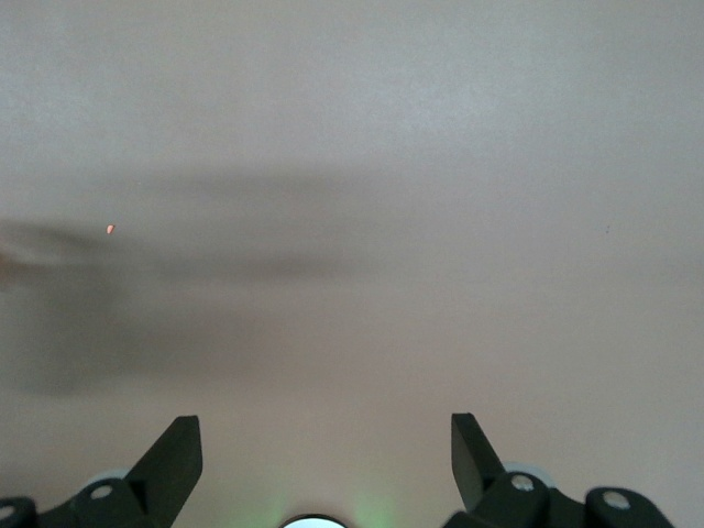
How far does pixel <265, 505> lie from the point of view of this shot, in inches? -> approximately 27.4 in
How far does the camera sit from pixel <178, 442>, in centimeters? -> approximately 13.1 cm
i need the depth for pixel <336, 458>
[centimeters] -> approximately 66.6 cm
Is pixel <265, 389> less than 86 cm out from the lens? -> yes
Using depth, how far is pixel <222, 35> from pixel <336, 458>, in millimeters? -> approximately 609 mm
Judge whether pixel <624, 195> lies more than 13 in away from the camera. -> yes
